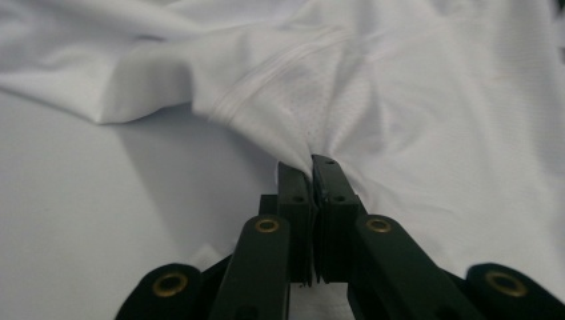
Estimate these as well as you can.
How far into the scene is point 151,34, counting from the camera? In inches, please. 6.1
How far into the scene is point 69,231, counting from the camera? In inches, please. 4.5
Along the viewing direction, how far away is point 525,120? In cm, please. 17.5
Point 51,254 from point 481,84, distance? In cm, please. 24.0
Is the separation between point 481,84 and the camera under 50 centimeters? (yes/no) Yes.
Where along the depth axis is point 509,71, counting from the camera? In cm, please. 18.9
